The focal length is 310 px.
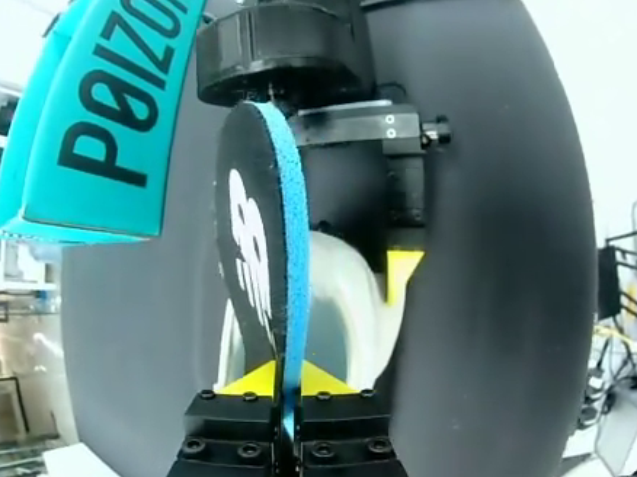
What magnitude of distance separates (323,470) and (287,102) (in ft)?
0.44

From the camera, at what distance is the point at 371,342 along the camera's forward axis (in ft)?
0.49

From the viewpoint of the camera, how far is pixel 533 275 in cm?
16.9

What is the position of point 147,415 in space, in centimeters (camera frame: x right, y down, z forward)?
(-20.3, 21.6, 28.5)

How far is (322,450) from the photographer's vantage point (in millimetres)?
67

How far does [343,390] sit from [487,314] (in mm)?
136

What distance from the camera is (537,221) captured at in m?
0.17

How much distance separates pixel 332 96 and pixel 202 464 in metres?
0.16

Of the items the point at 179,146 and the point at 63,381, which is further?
the point at 63,381

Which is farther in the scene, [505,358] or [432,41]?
[432,41]

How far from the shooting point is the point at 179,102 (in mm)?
315

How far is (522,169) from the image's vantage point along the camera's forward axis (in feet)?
0.59

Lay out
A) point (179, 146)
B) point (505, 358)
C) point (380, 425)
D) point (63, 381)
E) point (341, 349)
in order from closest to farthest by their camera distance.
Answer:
point (380, 425) → point (341, 349) → point (505, 358) → point (179, 146) → point (63, 381)

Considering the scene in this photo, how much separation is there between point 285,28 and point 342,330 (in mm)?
132

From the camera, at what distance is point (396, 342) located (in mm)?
199

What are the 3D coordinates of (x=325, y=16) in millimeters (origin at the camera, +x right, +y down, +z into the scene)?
(5, -86, 97)

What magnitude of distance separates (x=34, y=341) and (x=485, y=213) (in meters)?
4.03

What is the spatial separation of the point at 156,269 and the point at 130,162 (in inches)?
4.65

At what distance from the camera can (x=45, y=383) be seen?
6.637 feet

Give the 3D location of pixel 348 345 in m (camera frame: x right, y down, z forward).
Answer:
(0.015, 0.052, 0.143)

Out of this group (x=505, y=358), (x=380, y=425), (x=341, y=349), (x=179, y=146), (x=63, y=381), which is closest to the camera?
(x=380, y=425)

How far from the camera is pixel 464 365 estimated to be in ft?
0.59
